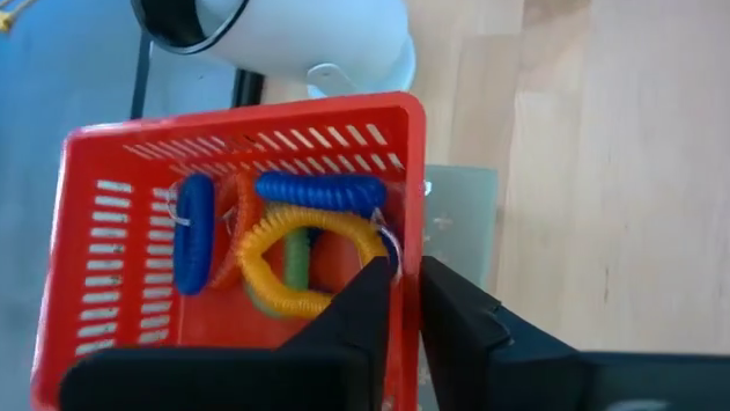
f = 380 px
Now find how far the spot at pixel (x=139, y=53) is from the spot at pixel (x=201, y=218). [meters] About 1.832m
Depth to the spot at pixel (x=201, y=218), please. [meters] About 0.158m
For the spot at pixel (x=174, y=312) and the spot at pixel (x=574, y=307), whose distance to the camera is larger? The spot at pixel (x=574, y=307)
